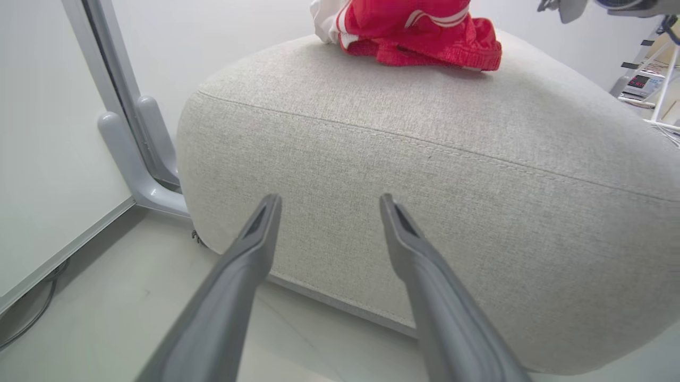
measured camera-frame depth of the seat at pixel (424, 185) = 0.21m.
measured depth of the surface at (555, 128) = 0.21m.
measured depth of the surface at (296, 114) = 0.24m.
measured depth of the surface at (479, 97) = 0.23m.
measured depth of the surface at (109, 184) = 0.44m.
